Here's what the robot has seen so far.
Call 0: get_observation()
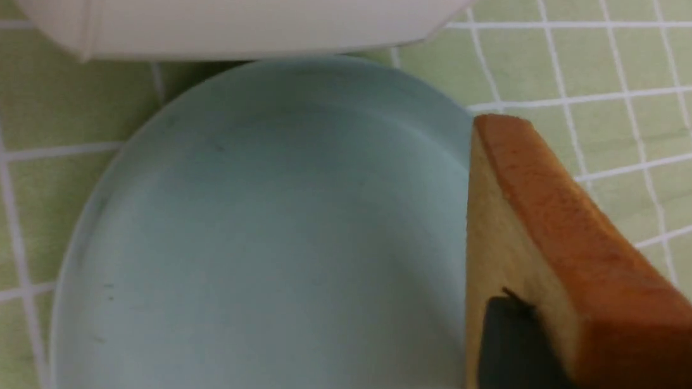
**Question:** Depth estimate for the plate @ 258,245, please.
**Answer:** I'd say 20.0 cm.

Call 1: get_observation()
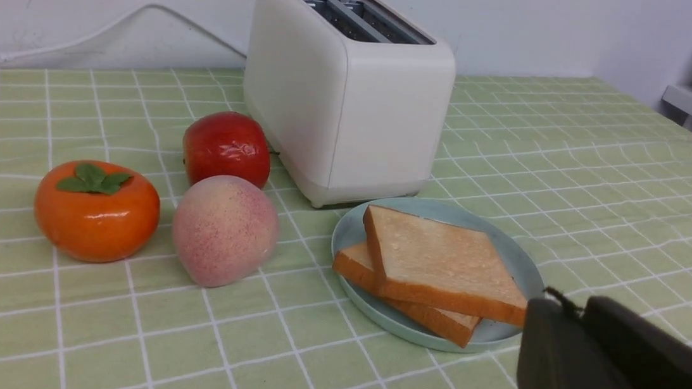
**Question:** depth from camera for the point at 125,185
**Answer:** Its depth is about 42.9 cm.

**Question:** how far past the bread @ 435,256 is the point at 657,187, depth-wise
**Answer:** Around 30.3 cm, I think.

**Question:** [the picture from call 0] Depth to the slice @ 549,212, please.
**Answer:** About 12.1 cm from the camera.

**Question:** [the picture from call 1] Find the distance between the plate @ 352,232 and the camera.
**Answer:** Depth: 51.7 cm.

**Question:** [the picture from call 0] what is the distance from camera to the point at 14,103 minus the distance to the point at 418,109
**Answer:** Roughly -5.6 cm.

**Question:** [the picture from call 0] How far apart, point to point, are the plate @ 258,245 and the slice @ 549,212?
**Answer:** Approximately 10.9 cm.

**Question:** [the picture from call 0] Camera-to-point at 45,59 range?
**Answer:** Close to 18.2 cm.

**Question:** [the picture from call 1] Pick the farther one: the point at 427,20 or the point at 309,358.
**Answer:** The point at 427,20 is further away.

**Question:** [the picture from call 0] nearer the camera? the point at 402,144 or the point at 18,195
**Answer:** Going with the point at 18,195.

